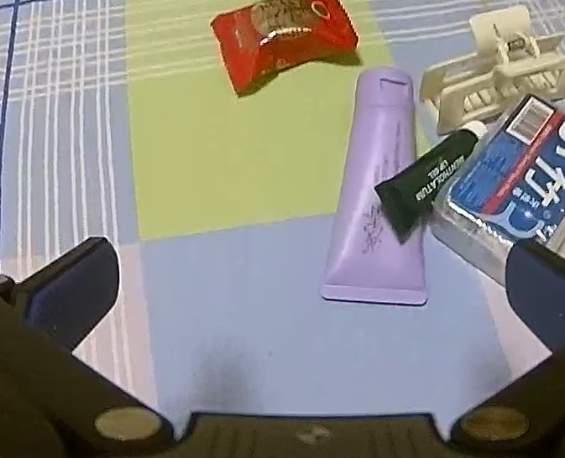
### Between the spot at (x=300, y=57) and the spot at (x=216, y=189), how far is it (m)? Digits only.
0.086

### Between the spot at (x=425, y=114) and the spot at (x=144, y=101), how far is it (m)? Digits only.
0.146

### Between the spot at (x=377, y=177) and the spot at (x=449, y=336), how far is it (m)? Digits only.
0.077

